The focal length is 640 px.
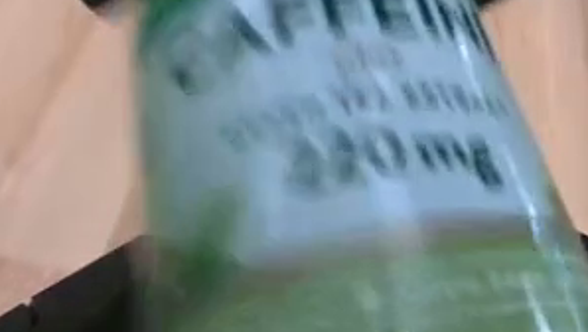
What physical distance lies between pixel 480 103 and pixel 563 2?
359 mm

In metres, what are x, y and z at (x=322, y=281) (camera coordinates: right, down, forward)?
(0.002, 0.009, 0.053)

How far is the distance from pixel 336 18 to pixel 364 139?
1.4cm

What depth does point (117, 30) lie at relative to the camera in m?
0.298

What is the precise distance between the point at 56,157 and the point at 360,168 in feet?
0.745

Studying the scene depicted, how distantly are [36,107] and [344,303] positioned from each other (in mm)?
247

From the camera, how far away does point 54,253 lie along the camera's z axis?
0.240m

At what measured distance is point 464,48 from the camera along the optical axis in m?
0.067

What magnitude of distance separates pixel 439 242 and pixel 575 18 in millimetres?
367

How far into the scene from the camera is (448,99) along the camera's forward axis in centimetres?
6.3

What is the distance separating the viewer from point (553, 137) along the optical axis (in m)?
0.322

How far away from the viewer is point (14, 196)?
0.248 metres

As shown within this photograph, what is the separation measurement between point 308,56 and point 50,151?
0.733 feet

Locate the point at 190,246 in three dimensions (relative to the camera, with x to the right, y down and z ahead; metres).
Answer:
(-0.010, 0.008, 0.062)

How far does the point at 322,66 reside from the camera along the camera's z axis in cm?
6.0

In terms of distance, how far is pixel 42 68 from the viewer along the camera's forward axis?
0.919 feet

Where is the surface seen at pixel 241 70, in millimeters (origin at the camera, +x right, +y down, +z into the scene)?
(-5, -9, 61)

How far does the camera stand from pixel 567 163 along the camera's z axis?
12.41 inches
